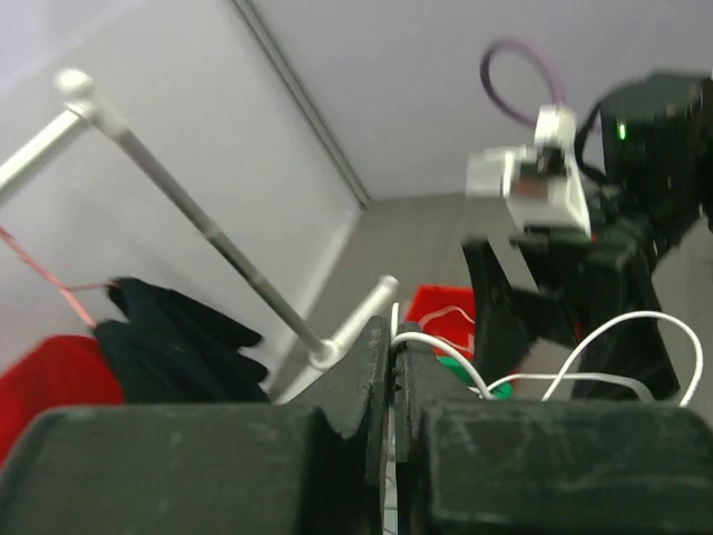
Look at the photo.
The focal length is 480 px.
How far away does the surface at x=175, y=321 sit from the point where this was shot? Answer: Depth: 667 mm.
How far into the scene is the surface at x=460, y=169, counting from the camera? Answer: Depth: 996 mm.
Tell me the distance from the viewpoint to the surface at x=106, y=265. Answer: Roughly 710 mm.
